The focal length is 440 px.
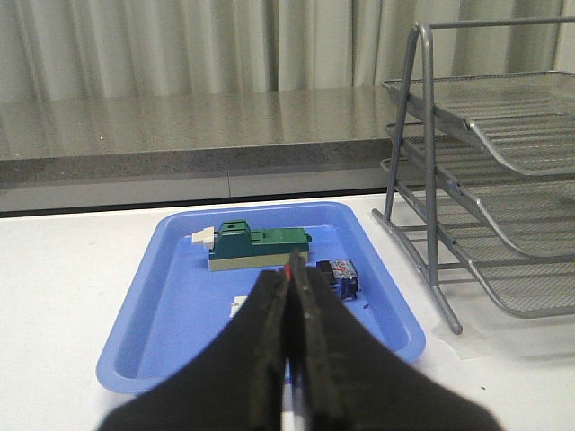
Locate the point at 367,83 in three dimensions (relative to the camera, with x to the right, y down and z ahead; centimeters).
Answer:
(23.9, -33.9, 132.7)

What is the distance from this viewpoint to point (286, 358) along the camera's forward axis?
0.100m

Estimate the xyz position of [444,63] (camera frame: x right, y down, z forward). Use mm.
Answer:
(467, -397, 1329)

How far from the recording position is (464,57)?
1.377m

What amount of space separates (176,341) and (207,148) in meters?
0.362

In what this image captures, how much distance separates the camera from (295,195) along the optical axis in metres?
0.749

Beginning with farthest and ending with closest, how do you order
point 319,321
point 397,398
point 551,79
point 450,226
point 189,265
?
point 551,79 → point 450,226 → point 189,265 → point 319,321 → point 397,398

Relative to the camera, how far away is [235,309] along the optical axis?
0.396 meters

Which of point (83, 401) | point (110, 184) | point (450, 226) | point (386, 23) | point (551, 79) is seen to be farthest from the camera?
point (386, 23)

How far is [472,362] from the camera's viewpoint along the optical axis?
379mm

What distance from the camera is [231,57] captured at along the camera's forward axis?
1.313 meters

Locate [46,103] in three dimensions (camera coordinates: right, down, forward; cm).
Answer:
(-66.9, -25.4, 122.7)

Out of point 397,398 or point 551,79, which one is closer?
point 397,398

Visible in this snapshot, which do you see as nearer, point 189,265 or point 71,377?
point 71,377

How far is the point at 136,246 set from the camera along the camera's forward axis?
0.602 m

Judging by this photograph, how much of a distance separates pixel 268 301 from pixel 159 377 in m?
0.301

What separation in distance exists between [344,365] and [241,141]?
2.244 ft

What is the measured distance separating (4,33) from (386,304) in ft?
4.222

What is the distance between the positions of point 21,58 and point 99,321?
3.606 feet

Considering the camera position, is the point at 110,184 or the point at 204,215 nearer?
the point at 204,215

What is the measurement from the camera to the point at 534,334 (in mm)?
406

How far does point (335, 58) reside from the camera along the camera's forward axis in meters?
1.307

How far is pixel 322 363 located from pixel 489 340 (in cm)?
38.7
